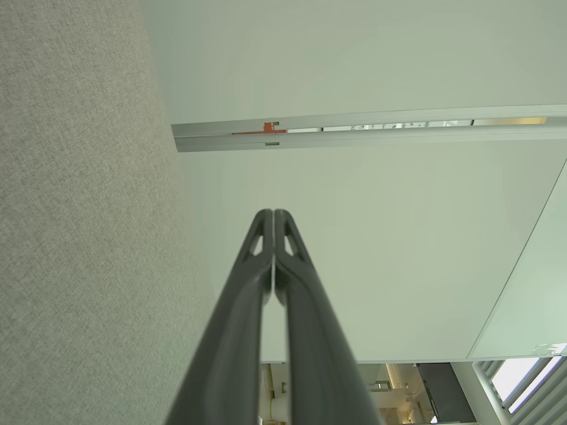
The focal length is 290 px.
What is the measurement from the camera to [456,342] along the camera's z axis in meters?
1.145

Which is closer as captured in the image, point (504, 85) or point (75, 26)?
point (75, 26)

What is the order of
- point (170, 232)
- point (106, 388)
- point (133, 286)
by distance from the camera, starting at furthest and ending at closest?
point (170, 232) > point (133, 286) > point (106, 388)

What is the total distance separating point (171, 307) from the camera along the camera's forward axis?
13.21 inches

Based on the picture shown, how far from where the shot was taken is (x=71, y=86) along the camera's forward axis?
0.183 meters

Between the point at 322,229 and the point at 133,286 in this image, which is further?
the point at 322,229

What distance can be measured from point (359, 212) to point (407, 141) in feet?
0.715

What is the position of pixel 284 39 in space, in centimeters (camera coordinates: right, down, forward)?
(0.3, -35.6, 57.5)

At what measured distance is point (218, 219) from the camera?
816 mm

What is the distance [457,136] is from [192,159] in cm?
63.9

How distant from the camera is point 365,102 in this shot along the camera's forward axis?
64.4 cm

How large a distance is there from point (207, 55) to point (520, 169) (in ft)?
2.615

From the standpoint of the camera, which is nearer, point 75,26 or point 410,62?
point 75,26

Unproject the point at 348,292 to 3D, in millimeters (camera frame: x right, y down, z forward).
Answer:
(215, 266, 985)

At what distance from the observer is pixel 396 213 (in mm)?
809

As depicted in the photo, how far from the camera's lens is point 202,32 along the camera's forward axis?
566 mm

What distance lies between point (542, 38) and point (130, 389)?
88.3cm

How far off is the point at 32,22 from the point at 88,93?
0.054 metres

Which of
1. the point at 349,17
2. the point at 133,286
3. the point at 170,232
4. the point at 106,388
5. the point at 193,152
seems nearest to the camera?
the point at 106,388

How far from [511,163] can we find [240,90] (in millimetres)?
680

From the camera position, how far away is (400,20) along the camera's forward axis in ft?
1.818

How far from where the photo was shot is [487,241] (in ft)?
2.842

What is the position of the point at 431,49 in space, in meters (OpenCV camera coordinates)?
(0.299, -0.331, 0.582)
